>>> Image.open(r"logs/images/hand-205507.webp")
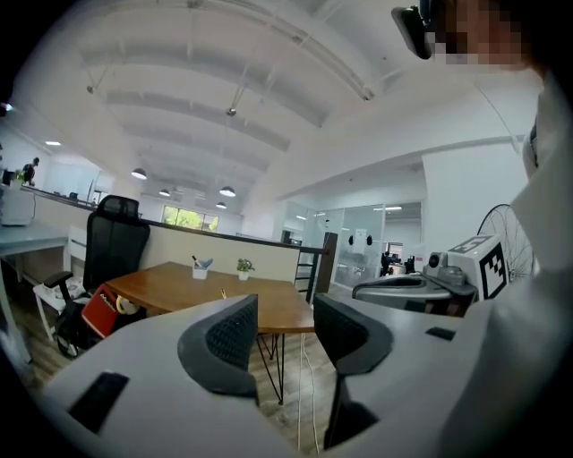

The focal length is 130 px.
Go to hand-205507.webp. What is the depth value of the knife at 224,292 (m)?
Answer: 0.63
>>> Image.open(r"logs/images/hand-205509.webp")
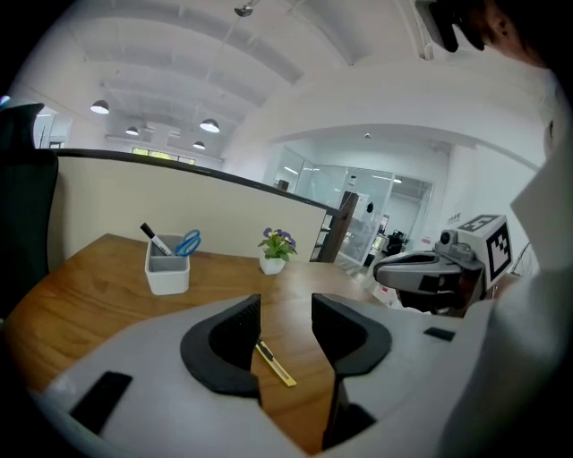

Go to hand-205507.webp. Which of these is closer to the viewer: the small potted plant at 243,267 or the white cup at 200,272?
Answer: white cup
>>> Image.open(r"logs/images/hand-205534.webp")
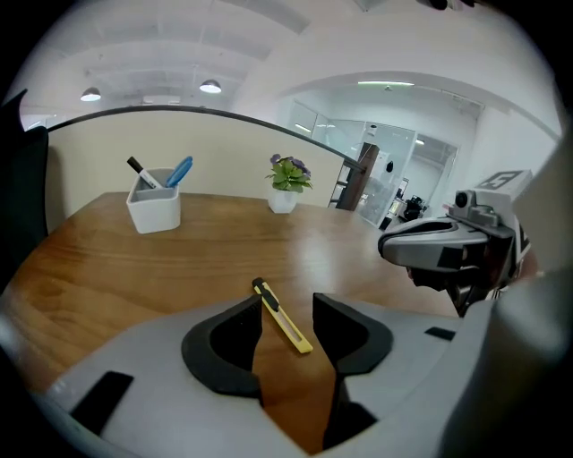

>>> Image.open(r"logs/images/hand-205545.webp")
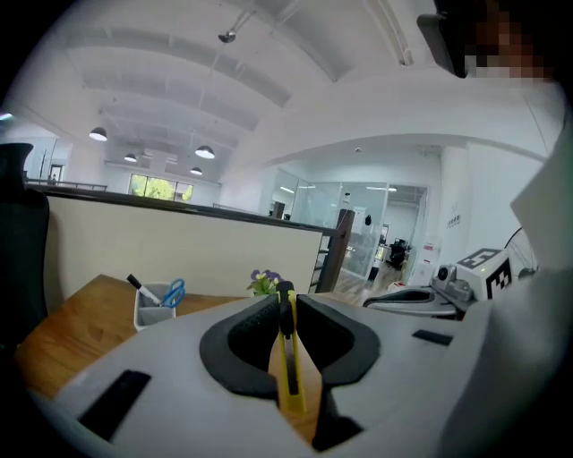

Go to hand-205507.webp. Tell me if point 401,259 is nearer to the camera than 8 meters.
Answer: yes
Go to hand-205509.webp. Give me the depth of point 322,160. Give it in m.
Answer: 3.92
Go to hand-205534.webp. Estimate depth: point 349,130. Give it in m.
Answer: 2.95
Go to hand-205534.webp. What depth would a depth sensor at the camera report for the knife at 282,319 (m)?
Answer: 0.13
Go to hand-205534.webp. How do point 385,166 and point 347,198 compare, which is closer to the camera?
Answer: point 347,198
